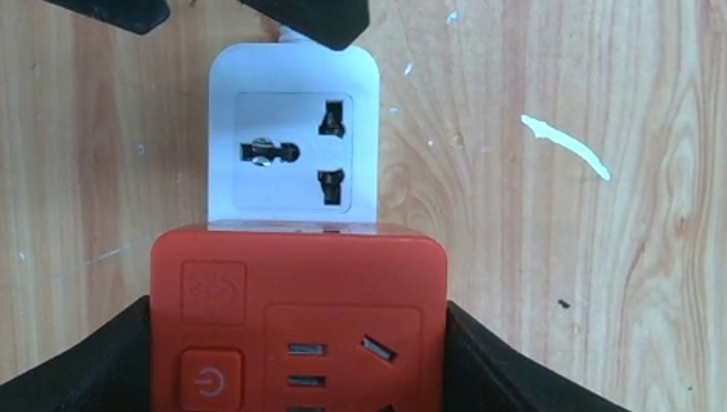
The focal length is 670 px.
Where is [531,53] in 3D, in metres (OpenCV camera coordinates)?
(0.053, -0.049, 0.219)

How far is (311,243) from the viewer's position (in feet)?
0.43

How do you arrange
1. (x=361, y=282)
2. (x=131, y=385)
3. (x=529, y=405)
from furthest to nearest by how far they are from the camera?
(x=361, y=282) > (x=131, y=385) > (x=529, y=405)

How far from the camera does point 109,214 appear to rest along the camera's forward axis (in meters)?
0.22

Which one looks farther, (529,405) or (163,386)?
(163,386)

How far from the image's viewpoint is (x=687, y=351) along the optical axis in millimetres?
223

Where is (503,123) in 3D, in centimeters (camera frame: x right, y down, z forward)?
(4.4, -2.6, 21.9)

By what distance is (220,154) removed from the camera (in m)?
0.19

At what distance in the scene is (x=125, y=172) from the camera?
22.0 cm

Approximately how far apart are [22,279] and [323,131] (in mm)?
122

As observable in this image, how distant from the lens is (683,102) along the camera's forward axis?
220 millimetres

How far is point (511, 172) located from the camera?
22.0cm

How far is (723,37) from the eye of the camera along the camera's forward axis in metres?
0.22

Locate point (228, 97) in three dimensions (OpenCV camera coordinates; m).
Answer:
(-0.039, -0.031, 0.187)

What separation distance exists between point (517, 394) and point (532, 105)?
5.63 inches

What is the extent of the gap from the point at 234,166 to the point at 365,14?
0.211ft

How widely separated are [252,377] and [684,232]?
0.16 m

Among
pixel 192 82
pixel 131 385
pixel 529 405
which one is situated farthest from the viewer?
pixel 192 82

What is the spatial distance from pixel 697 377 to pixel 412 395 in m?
0.14

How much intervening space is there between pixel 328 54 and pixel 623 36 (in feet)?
0.32

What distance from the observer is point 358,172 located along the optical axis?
0.619ft

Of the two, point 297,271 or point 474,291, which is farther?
point 474,291

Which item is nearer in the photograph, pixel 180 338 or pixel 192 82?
pixel 180 338
